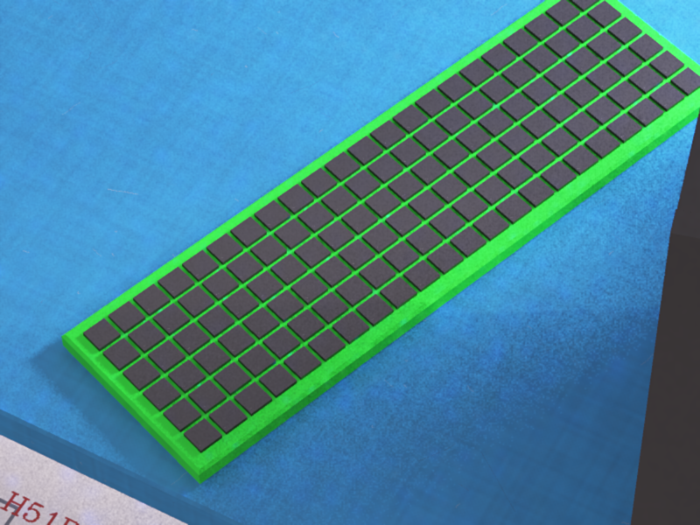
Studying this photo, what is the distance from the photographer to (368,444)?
1.57 meters

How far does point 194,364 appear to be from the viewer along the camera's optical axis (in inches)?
62.51

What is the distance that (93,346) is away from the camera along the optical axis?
1597mm

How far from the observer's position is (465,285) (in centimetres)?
162.9

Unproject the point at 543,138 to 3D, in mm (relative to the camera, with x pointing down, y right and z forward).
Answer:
(-77, 121, 1680)

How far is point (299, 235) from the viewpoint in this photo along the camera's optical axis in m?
1.64

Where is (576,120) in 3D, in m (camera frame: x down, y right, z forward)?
(-0.089, 0.142, 1.688)

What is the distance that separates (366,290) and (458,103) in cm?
15.6

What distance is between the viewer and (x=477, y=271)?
5.343 ft

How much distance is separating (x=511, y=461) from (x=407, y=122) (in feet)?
0.81

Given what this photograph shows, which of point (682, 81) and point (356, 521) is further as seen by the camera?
point (682, 81)

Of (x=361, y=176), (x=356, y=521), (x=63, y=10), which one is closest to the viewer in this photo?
(x=356, y=521)

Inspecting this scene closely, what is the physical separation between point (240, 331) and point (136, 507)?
0.83 metres

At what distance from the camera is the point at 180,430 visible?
155.8cm

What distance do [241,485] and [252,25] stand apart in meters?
0.35

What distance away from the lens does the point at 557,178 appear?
166.1 centimetres

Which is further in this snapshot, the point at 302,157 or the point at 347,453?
the point at 302,157

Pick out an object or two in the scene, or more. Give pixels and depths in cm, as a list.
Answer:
- keyboard [385, 227]: 164.1 cm
